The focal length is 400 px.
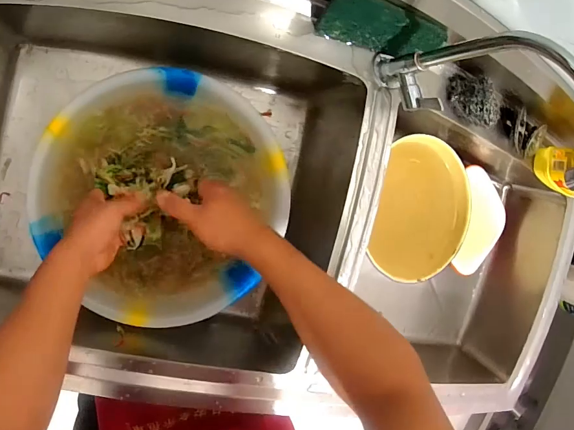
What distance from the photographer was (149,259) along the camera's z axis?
1.837ft

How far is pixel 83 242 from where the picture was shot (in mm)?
381

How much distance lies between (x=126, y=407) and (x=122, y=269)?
0.22 metres

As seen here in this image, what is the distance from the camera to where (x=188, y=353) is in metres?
0.58

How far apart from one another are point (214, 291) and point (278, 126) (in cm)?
29.1

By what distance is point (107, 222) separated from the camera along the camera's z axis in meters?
0.41

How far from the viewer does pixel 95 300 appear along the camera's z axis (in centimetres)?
51.0

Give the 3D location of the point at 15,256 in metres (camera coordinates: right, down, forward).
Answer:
(-0.446, 0.060, 0.546)

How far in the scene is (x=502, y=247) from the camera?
85.2cm

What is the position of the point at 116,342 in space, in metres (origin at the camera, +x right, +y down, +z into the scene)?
(-0.226, 0.171, 0.479)

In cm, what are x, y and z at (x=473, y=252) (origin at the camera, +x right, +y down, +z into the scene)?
(41.4, 6.5, 80.1)

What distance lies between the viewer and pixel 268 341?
612 mm

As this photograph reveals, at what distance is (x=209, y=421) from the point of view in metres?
0.56

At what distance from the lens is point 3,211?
0.52 metres
